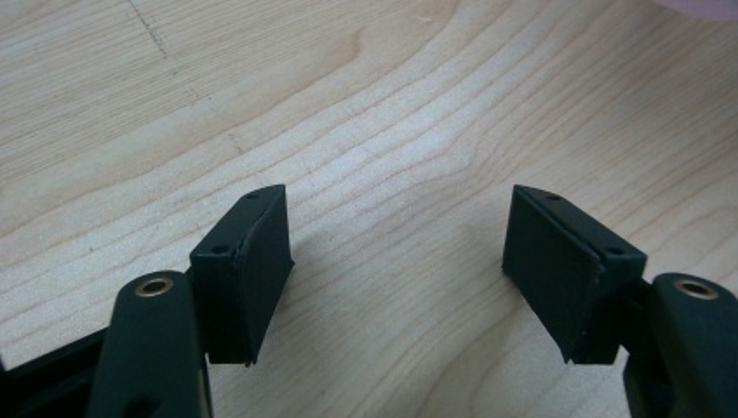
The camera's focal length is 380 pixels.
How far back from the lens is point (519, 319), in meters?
about 0.099 m
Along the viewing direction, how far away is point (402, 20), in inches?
about 6.1 in
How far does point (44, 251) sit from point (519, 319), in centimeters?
about 13.3 cm
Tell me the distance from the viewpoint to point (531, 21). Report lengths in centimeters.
about 15.4 cm
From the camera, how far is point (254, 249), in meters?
about 0.071 m
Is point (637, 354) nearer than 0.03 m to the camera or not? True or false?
false
